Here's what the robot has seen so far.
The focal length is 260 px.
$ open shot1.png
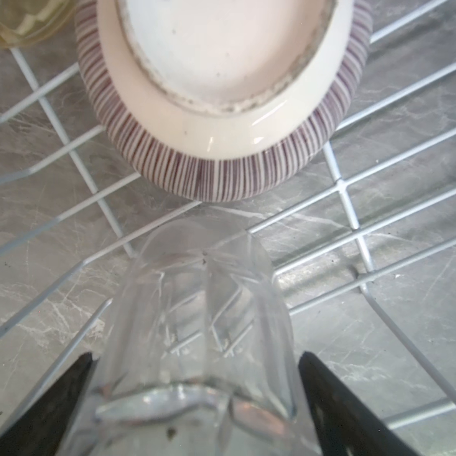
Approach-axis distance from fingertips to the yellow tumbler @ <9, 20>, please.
6.2 cm in the pointing direction.
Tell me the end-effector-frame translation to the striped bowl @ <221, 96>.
I'd say 0.7 cm to the right, 8.5 cm up and 1.0 cm forward.
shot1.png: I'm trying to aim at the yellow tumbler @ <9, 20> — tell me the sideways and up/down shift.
7.2 cm to the left and 10.8 cm up in the tool frame.
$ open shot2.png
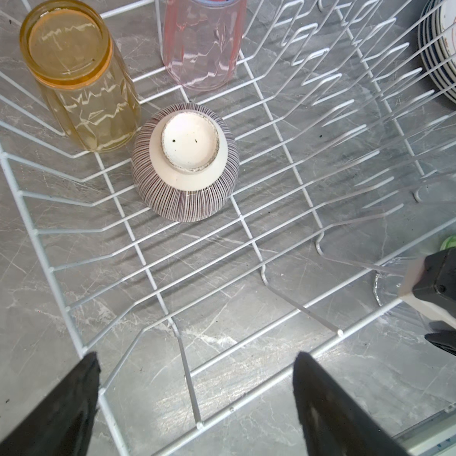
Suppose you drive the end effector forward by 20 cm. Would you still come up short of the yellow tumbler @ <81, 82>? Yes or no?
No.
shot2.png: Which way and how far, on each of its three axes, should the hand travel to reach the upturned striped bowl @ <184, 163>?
Shift 0.8 cm to the left, 3.1 cm up and 15.4 cm forward.
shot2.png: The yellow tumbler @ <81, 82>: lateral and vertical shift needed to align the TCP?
The move is 8.1 cm to the left and 8.8 cm up.
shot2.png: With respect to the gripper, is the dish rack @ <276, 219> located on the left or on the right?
right
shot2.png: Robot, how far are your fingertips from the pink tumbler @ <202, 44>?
About 24.3 cm straight-line.
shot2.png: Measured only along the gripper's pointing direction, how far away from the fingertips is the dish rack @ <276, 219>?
Around 21.1 cm to go.
